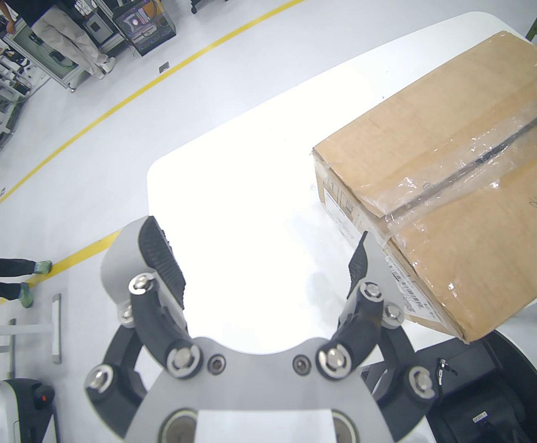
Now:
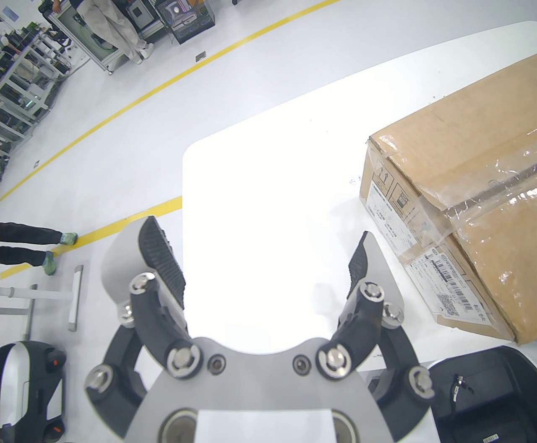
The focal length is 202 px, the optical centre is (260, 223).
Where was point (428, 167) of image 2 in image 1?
[366, 175]
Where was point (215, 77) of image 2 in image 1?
[180, 88]
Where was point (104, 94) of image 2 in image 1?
[68, 112]
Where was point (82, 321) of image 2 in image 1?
[66, 352]
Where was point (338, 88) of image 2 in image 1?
[292, 96]
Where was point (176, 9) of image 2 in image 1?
[135, 21]
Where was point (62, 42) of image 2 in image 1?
[20, 63]
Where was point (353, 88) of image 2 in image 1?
[306, 95]
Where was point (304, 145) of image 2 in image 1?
[264, 155]
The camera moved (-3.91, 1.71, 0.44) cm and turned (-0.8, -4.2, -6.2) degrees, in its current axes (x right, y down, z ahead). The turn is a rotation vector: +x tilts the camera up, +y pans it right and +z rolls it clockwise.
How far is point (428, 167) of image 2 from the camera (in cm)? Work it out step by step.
Match in image 1: (366, 175)
Lens distortion: too large to triangulate
Depth ~ 20.0 cm
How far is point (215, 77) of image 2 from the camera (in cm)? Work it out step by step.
Match in image 1: (180, 88)
Lens distortion: too large to triangulate
Depth ~ 172.4 cm
